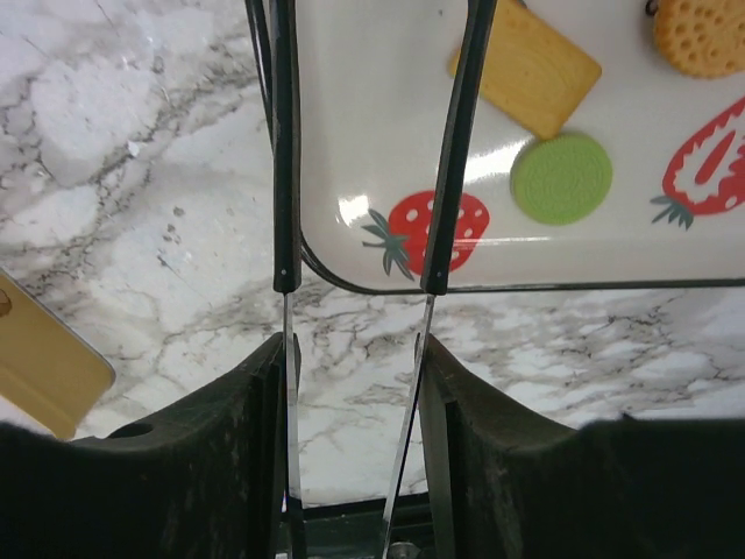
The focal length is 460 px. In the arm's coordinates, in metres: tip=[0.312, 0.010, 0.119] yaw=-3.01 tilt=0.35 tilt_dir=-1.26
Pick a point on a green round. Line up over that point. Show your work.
Green round: pixel (562, 177)
Where the gripper would land: (377, 221)
Gap right in the image ≈ 0.087 m
Gap up in the image ≈ 0.027 m
Image right, in the arm's axes = (cos(yaw), sin(yaw)) = (cos(-3.01), sin(-3.01)) = (-0.991, -0.131)
Image up, in the arm's axes = (-sin(yaw), cos(yaw)) = (0.131, -0.991)
Move = gap right × image right + gap up × image up = 0.087 × (-0.991, -0.131) + 0.027 × (0.131, -0.991) = (-0.083, -0.038) m
Target = tip + move = (0.312, 0.010) + (-0.083, -0.038) = (0.229, -0.028) m
Distance to move = √((-0.083)² + (-0.038)²) = 0.091 m
Lined up to begin with (within 0.02 m)? 0.091 ≥ 0.02, so no
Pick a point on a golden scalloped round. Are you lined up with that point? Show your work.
Golden scalloped round: pixel (700, 34)
Where the gripper would land: (377, 221)
Gap right in the image ≈ 0.123 m
Gap up in the image ≈ 0.086 m
Image right, in the arm's axes = (cos(yaw), sin(yaw)) = (cos(-3.01), sin(-3.01)) = (-0.991, -0.131)
Image up, in the arm's axes = (-sin(yaw), cos(yaw)) = (0.131, -0.991)
Move = gap right × image right + gap up × image up = 0.123 × (-0.991, -0.131) + 0.086 × (0.131, -0.991) = (-0.111, -0.101) m
Target = tip + move = (0.312, 0.010) + (-0.111, -0.101) = (0.201, -0.091) m
Distance to move = √((-0.111)² + (-0.101)²) = 0.150 m
Lined up (within 0.02 m)? 0.150 ≥ 0.02, so no
